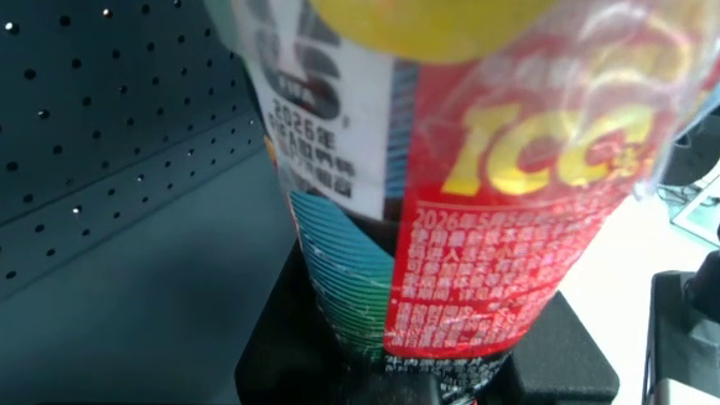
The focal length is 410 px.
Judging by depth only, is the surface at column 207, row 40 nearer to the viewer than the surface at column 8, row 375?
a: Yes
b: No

b

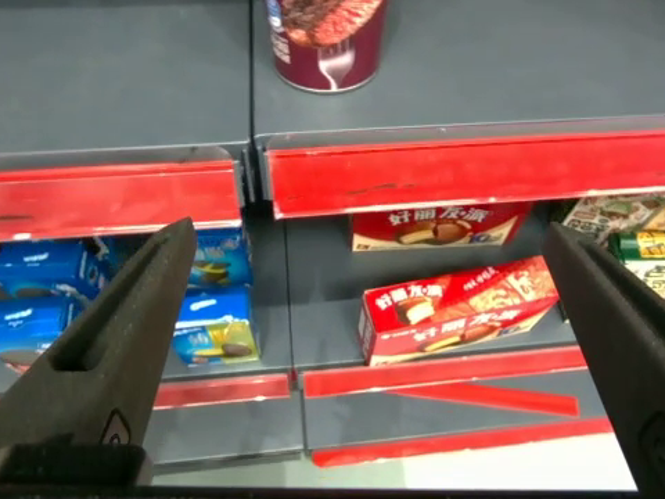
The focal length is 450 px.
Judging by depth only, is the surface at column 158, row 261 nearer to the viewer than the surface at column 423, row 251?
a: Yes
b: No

a

